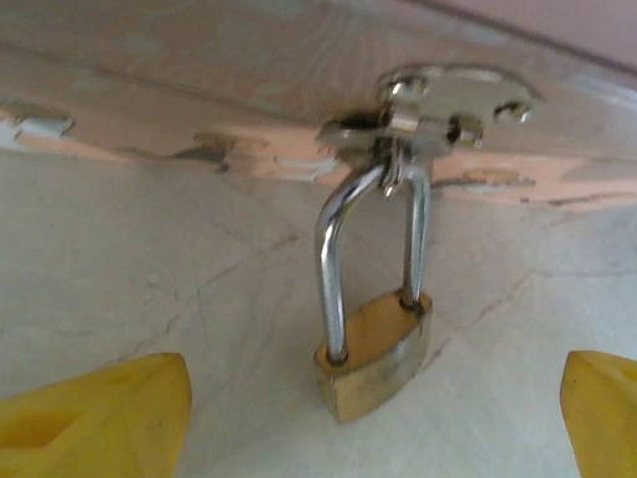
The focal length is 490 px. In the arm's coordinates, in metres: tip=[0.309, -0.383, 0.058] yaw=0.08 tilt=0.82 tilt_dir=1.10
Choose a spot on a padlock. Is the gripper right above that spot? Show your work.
Padlock: pixel (372, 349)
Spot straight below the gripper: (346, 372)
Offset right in the picture ≈ 0.006 m
Offset up in the picture ≈ 0.005 m
Picture right, in the arm's axes = (cos(yaw), sin(yaw)) = (cos(0.08), sin(0.08)) = (0.997, 0.080)
Picture up, in the arm's axes = (-sin(yaw), cos(yaw)) = (-0.080, 0.997)
Move = offset right × picture right + offset up × picture up = 0.006 × (0.997, 0.080) + 0.005 × (-0.080, 0.997) = (0.006, 0.005) m
Target = tip + move = (0.309, -0.383) + (0.006, 0.005) = (0.315, -0.378) m
Distance to move = √(0.006² + 0.005²) = 0.008 m
Lined up (within 0.02 m)? 0.008 < 0.02, so yes
